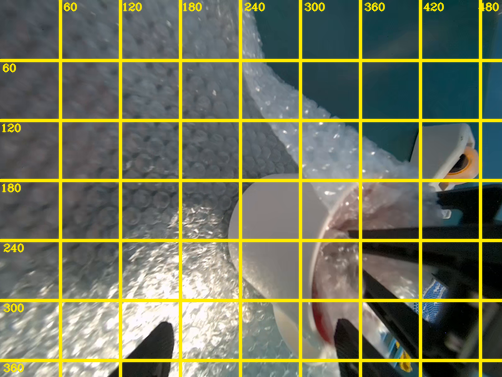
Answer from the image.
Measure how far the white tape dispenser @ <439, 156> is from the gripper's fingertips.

29.3 cm.

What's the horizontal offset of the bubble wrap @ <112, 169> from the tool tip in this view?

Left: 7.5 cm.

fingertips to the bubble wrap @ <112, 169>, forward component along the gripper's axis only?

4.2 cm.

